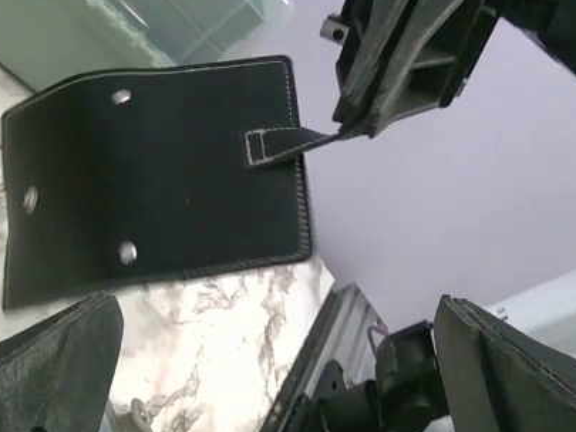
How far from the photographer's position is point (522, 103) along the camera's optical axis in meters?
0.718

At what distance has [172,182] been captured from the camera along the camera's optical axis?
0.233 m

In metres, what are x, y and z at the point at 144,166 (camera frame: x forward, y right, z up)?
(0.237, -0.060, 0.020)

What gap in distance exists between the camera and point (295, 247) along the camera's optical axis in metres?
0.219

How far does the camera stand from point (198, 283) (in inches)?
20.59

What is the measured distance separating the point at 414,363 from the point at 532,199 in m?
0.367

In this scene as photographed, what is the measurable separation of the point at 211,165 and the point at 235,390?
0.988 ft

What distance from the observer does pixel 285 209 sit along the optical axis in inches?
8.84

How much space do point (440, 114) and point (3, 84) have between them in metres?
0.522

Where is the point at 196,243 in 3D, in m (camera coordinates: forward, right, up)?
(0.225, -0.037, -0.011)

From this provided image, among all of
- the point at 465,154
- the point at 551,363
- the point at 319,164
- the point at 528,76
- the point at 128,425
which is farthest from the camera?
the point at 319,164

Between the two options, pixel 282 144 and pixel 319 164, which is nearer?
pixel 282 144

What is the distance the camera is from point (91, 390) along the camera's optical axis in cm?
12.9

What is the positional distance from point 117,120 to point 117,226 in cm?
4.8

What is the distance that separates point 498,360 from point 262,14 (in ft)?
1.288

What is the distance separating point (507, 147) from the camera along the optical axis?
736mm

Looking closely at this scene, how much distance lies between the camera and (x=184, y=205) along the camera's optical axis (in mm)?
229

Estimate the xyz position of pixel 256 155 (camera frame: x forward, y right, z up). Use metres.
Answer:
(0.232, -0.013, 0.025)

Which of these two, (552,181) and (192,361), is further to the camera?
(552,181)

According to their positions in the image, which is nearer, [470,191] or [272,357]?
[272,357]

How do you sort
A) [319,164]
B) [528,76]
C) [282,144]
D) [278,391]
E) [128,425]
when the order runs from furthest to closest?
[319,164] → [528,76] → [278,391] → [128,425] → [282,144]

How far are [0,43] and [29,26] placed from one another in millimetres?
33

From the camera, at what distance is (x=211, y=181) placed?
0.760ft
